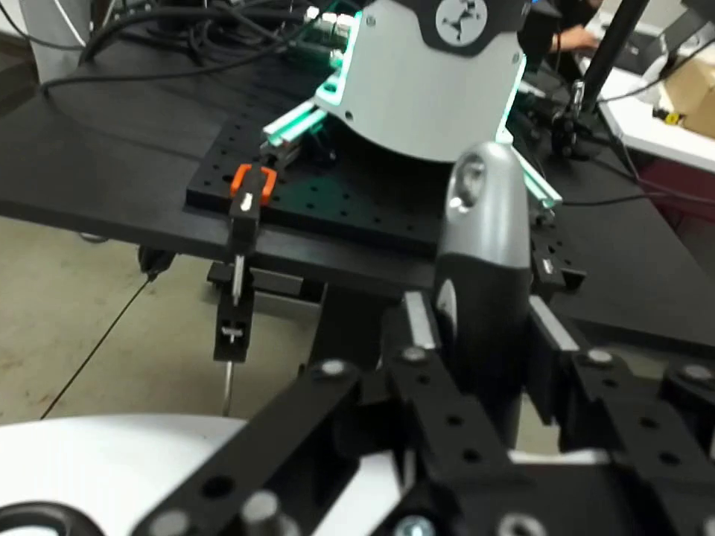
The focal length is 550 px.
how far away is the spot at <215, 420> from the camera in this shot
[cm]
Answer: about 43.3cm
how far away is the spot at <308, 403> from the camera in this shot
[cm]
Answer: about 10.7cm
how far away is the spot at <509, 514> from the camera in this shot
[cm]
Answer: about 7.3cm
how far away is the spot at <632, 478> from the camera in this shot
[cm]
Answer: about 8.8cm
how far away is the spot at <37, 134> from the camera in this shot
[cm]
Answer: about 41.5cm
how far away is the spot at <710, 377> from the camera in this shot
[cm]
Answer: about 11.8cm
